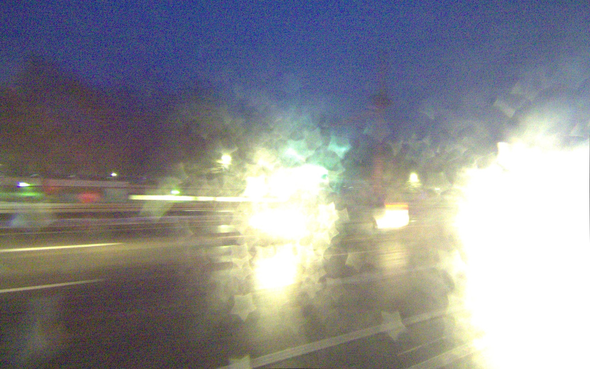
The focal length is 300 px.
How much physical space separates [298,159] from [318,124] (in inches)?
158

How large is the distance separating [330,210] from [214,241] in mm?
3206

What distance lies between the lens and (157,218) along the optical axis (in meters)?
11.7

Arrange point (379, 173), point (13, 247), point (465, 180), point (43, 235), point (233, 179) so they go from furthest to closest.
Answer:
1. point (465, 180)
2. point (233, 179)
3. point (379, 173)
4. point (43, 235)
5. point (13, 247)

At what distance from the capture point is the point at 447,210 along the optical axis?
19.4m

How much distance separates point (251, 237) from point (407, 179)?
3283cm

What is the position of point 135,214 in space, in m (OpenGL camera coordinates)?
(-6.53, -1.08, -12.20)

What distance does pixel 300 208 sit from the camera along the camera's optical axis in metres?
7.70

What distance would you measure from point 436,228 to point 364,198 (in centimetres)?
390

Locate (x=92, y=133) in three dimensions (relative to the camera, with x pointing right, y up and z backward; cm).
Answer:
(-2453, 608, -3622)

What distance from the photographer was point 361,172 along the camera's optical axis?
35.3 metres

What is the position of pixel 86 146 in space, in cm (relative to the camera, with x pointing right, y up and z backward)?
(-2434, 449, -3487)

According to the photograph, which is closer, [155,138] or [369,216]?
[369,216]

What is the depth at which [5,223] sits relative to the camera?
9684 millimetres

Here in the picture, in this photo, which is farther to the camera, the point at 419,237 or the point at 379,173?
the point at 379,173

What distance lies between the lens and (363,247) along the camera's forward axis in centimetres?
766

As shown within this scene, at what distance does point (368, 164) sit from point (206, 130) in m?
19.1

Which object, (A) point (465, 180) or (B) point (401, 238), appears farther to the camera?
(A) point (465, 180)

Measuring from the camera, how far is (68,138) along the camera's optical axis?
34.7m

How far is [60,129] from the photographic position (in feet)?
111

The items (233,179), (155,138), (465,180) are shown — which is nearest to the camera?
(233,179)

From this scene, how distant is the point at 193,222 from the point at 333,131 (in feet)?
72.3

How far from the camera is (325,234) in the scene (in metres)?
7.89
